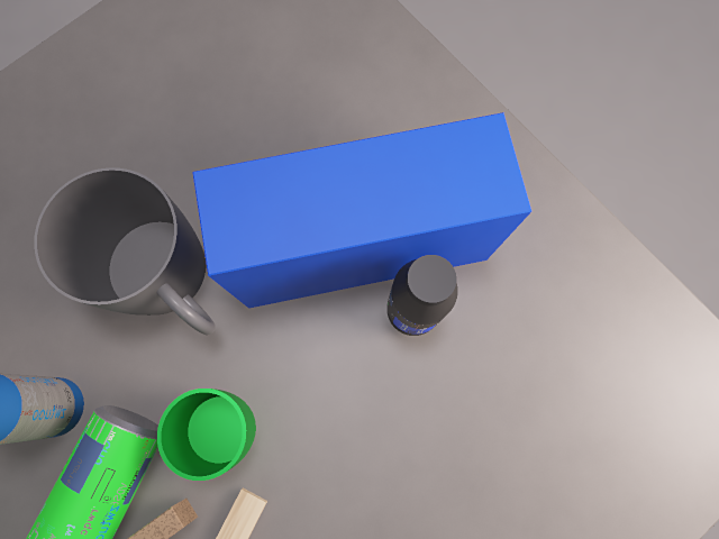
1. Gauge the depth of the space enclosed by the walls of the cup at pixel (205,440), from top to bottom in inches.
2.1
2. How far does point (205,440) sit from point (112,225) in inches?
7.3
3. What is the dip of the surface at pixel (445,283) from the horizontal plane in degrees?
0
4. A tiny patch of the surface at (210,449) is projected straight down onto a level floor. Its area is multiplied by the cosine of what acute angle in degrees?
0
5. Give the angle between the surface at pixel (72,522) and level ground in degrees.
11
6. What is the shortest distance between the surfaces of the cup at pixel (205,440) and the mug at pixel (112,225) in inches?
1.5
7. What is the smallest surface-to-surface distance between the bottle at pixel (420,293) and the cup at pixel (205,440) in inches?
5.0
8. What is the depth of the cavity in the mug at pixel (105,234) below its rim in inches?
3.8
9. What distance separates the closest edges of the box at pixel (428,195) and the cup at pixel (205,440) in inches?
2.6
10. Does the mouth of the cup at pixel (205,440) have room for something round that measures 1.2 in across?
Yes.
